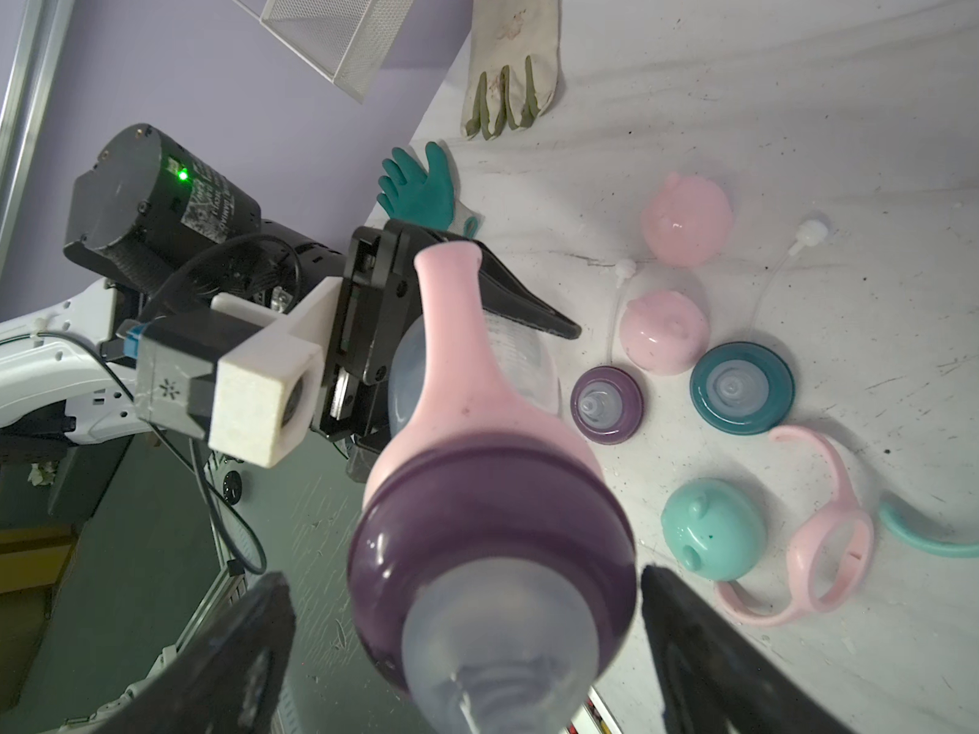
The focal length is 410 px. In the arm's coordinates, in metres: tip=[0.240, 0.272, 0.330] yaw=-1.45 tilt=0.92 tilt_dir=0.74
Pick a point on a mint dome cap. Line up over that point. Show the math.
Mint dome cap: at (713, 527)
Where the gripper would land: (463, 593)
Error right in the picture ≈ 0.018 m
Error up in the picture ≈ -0.010 m (measured in the arm's xy plane; from this camera angle, the point appears above the landing spot)
Picture right, in the arm's axes = (cos(yaw), sin(yaw)) = (cos(-1.45), sin(-1.45)) = (0.121, -0.993)
Picture up, in the arm's axes = (-sin(yaw), cos(yaw)) = (0.993, 0.121)
Move = error right · picture right + error up · picture up = 0.018 · (0.121, -0.993) + (-0.010) · (0.993, 0.121) = (-0.008, -0.019) m
New position = tip + move = (0.240, 0.272) + (-0.008, -0.019) = (0.232, 0.253) m
Distance to move = √((-0.008)² + (-0.019)²) = 0.021 m
Lined up before moving (within 0.02 m)? 0.021 ≥ 0.02, so no
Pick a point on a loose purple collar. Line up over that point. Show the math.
Loose purple collar: at (607, 403)
Where the gripper would land: (463, 593)
Error right in the picture ≈ -0.057 m (measured in the arm's xy plane; from this camera angle, the point appears right of the landing spot)
Error up in the picture ≈ 0.080 m
Picture right, in the arm's axes = (cos(yaw), sin(yaw)) = (cos(-1.45), sin(-1.45)) = (0.121, -0.993)
Picture up, in the arm's axes = (-sin(yaw), cos(yaw)) = (0.993, 0.121)
Move = error right · picture right + error up · picture up = -0.057 · (0.121, -0.993) + 0.080 · (0.993, 0.121) = (0.073, 0.066) m
New position = tip + move = (0.240, 0.272) + (0.073, 0.066) = (0.313, 0.338) m
Distance to move = √(0.073² + 0.066²) = 0.098 m
Lined up before moving (within 0.02 m)? 0.098 ≥ 0.02, so no
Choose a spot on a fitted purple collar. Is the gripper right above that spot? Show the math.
Fitted purple collar: at (492, 527)
Where the gripper would land: (463, 593)
Error right in the picture ≈ 0.018 m
Error up in the picture ≈ 0.017 m
Picture right, in the arm's axes = (cos(yaw), sin(yaw)) = (cos(-1.45), sin(-1.45)) = (0.121, -0.993)
Picture up, in the arm's axes = (-sin(yaw), cos(yaw)) = (0.993, 0.121)
Move = error right · picture right + error up · picture up = 0.018 · (0.121, -0.993) + 0.017 · (0.993, 0.121) = (0.019, -0.016) m
New position = tip + move = (0.240, 0.272) + (0.019, -0.016) = (0.259, 0.256) m
Distance to move = √(0.019² + (-0.016)²) = 0.025 m
Lined up (within 0.02 m)? 0.025 ≥ 0.02, so no
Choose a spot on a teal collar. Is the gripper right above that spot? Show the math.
Teal collar: at (741, 386)
Where the gripper would land: (463, 593)
Error right in the picture ≈ 0.045 m
Error up in the picture ≈ 0.083 m
Picture right, in the arm's axes = (cos(yaw), sin(yaw)) = (cos(-1.45), sin(-1.45)) = (0.121, -0.993)
Picture up, in the arm's axes = (-sin(yaw), cos(yaw)) = (0.993, 0.121)
Move = error right · picture right + error up · picture up = 0.045 · (0.121, -0.993) + 0.083 · (0.993, 0.121) = (0.088, -0.035) m
New position = tip + move = (0.240, 0.272) + (0.088, -0.035) = (0.328, 0.237) m
Distance to move = √(0.088² + (-0.035)²) = 0.095 m
Lined up (within 0.02 m)? 0.095 ≥ 0.02, so no
